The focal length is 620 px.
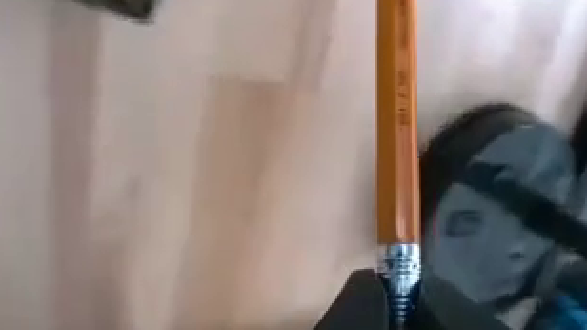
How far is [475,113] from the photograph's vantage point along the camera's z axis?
1.168 feet

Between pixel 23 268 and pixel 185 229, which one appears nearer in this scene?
pixel 23 268

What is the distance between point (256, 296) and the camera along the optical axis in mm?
332

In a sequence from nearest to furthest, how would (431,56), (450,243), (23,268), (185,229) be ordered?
(23,268), (185,229), (431,56), (450,243)

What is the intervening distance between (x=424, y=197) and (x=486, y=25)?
0.327 ft

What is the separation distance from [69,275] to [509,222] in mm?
247

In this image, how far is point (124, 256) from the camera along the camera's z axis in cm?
28.4

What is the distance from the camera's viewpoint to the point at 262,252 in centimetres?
32.2

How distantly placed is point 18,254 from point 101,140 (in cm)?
5.7

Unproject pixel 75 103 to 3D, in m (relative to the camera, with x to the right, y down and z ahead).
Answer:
(-0.082, -0.023, 0.246)

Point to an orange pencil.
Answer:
(395,63)

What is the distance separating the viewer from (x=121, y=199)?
27.1cm

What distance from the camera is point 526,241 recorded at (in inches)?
15.19

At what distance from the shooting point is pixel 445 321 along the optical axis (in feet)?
0.271

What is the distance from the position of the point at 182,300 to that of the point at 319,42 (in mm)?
141

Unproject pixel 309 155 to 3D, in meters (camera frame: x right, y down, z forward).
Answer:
(0.009, -0.005, 0.312)

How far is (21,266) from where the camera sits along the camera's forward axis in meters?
0.263
